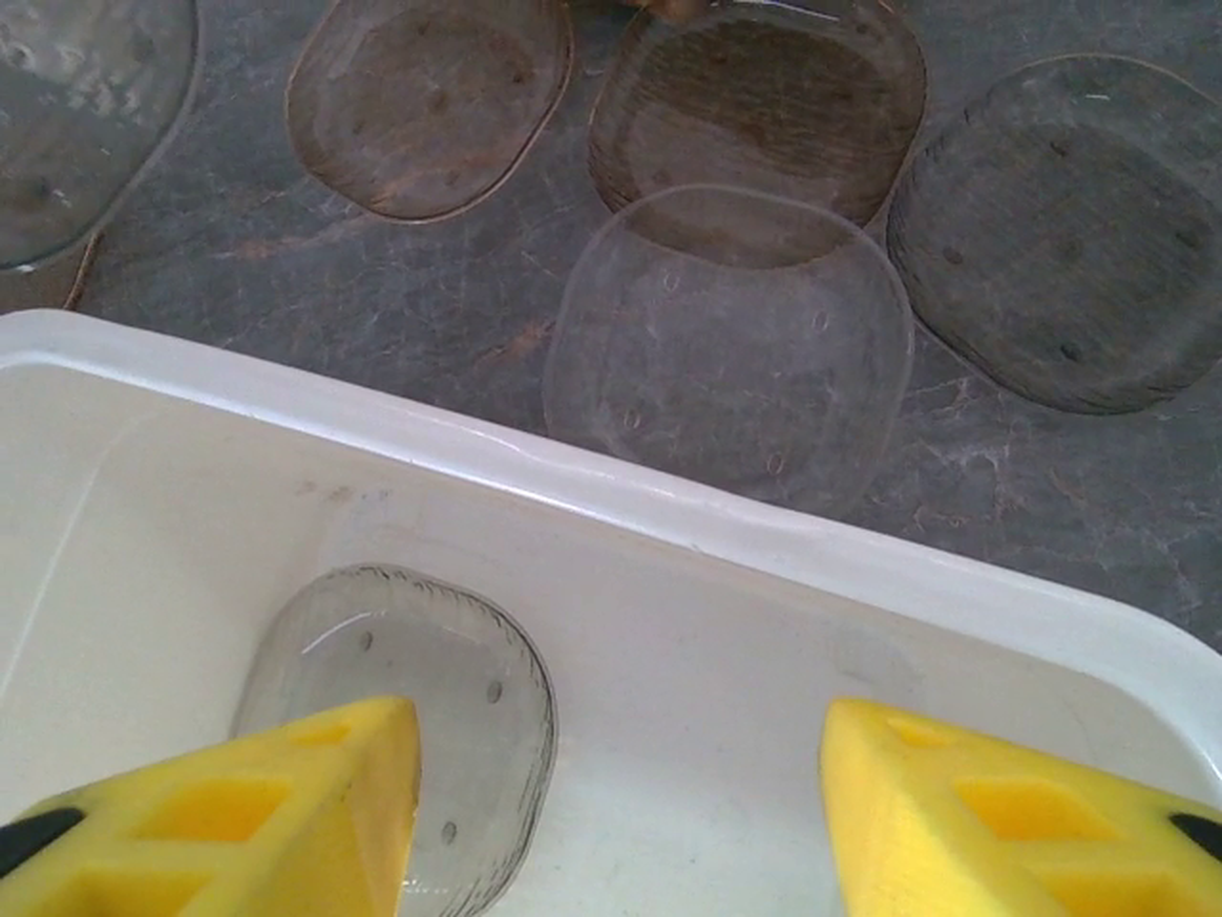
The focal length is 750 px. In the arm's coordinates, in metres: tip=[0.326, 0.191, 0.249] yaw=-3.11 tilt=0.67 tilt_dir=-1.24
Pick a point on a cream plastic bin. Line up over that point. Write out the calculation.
Cream plastic bin: pixel (184, 482)
Where the gripper would land: (742, 632)
Error right in the picture ≈ -0.190 m
Error up in the picture ≈ 0.055 m
Picture right, in the arm's axes = (cos(yaw), sin(yaw)) = (cos(-3.11), sin(-3.11)) = (-1.000, -0.032)
Picture up, in the arm's axes = (-sin(yaw), cos(yaw)) = (0.032, -1.000)
Move = error right × picture right + error up × picture up = -0.190 × (-1.000, -0.032) + 0.055 × (0.032, -1.000) = (0.192, -0.049) m
New position = tip + move = (0.326, 0.191) + (0.192, -0.049) = (0.518, 0.142) m
Length of the move = √(0.192² + (-0.049)²) = 0.198 m
Lined up before moving (within 0.02 m)? 0.198 ≥ 0.02, so no
